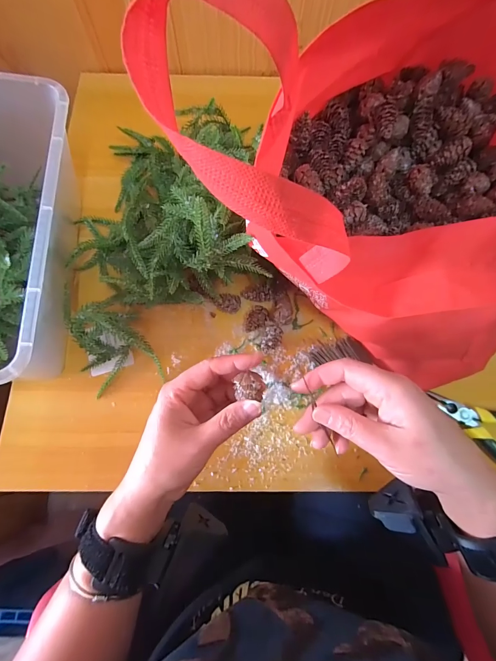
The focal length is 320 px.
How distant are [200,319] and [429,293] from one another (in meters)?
0.243

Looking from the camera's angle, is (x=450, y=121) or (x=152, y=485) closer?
(x=152, y=485)

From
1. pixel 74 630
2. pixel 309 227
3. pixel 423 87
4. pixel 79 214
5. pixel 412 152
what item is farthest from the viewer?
pixel 79 214

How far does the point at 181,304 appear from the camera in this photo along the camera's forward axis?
39.4cm

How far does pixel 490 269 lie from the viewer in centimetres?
26.7

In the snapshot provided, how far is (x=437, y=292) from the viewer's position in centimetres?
24.0

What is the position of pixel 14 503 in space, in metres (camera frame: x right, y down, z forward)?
(-0.469, 0.349, 0.650)

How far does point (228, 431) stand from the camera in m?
0.230

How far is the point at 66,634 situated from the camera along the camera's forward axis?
0.731ft

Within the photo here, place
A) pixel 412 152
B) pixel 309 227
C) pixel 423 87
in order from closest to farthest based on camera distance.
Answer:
pixel 309 227
pixel 423 87
pixel 412 152

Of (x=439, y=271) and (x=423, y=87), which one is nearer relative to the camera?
(x=439, y=271)

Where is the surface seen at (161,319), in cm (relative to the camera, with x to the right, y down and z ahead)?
(-10.4, -1.3, 38.8)

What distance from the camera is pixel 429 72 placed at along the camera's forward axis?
1.101 ft

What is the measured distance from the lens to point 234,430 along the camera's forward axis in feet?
0.761

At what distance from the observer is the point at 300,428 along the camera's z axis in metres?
0.239

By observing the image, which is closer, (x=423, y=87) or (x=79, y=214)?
(x=423, y=87)

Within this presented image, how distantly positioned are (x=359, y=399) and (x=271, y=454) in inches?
5.77

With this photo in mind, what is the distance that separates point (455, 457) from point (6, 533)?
0.811 m

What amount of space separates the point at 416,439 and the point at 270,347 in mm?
186

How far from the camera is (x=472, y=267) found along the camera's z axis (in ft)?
0.866

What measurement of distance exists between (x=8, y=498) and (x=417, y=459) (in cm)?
75.8

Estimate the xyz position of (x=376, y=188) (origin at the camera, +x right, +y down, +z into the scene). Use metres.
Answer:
(0.134, -0.149, 0.340)

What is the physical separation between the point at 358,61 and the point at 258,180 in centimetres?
23.7
